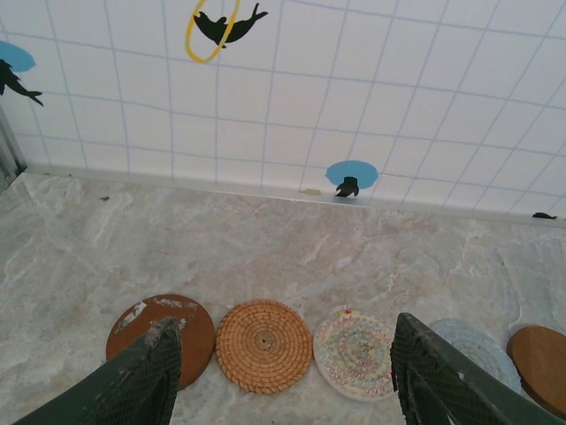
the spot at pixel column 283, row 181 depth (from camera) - 61cm.
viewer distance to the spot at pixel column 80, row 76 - 49cm.
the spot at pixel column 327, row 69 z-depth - 48cm.
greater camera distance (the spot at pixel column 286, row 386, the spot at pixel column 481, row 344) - The spot at pixel column 481, row 344.
